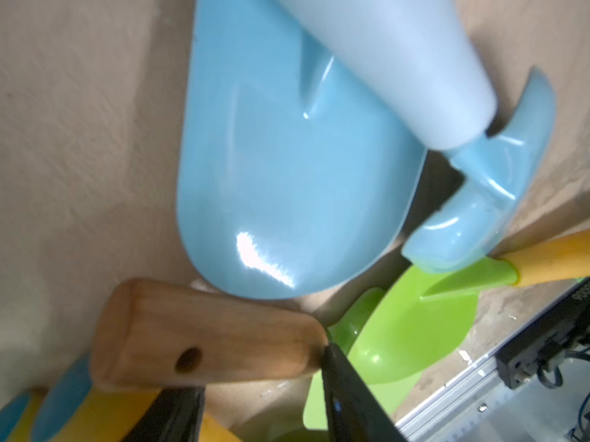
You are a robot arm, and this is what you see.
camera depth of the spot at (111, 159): 5.5 centimeters
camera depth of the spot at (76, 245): 6.0 centimeters
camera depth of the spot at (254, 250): 7.9 centimeters
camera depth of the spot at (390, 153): 7.9 centimeters
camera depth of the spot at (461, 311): 15.0 centimeters
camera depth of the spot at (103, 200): 5.8 centimeters
